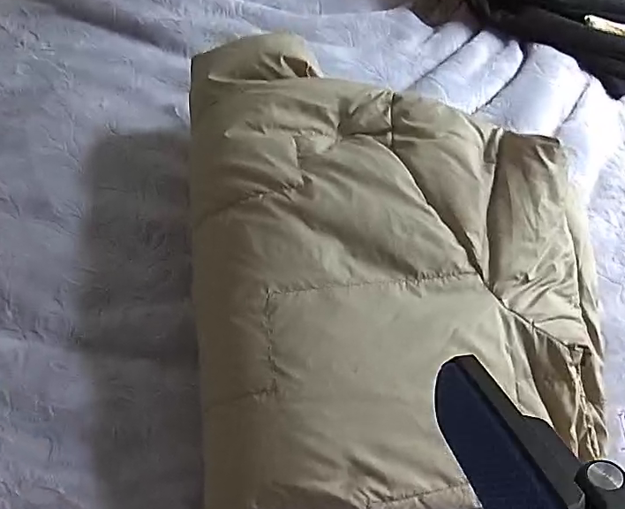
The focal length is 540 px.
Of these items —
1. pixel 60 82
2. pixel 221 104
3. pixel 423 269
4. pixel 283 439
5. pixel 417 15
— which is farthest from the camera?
pixel 417 15

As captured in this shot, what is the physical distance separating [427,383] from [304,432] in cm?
7.3

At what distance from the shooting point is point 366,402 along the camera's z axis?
0.287m

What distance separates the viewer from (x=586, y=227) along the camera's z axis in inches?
15.71

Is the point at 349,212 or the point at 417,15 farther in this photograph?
the point at 417,15

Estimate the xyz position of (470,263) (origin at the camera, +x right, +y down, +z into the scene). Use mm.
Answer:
(100, 7, 334)

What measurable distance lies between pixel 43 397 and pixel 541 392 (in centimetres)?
34.7

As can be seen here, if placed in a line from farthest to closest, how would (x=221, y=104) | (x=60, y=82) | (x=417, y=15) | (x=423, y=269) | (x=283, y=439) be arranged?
(x=417, y=15) > (x=60, y=82) > (x=221, y=104) > (x=423, y=269) > (x=283, y=439)

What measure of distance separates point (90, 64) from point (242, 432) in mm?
465

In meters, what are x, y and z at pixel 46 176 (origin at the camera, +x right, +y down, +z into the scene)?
(-0.251, -0.072, 0.467)

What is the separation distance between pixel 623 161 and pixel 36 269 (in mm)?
613

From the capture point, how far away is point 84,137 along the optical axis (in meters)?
0.497

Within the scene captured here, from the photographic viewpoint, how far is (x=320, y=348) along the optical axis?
0.301 metres

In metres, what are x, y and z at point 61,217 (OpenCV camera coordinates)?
(-0.222, -0.030, 0.446)

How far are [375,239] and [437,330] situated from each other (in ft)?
0.218

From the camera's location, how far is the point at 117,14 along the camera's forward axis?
0.600 meters

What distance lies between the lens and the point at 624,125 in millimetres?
576

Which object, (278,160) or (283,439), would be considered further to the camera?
(278,160)

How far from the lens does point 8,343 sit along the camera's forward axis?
0.380 metres

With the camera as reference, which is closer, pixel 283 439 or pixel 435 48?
pixel 283 439

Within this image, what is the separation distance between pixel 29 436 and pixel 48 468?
0.095 feet

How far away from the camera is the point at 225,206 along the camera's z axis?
13.93 inches

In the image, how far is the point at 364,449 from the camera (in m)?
0.276
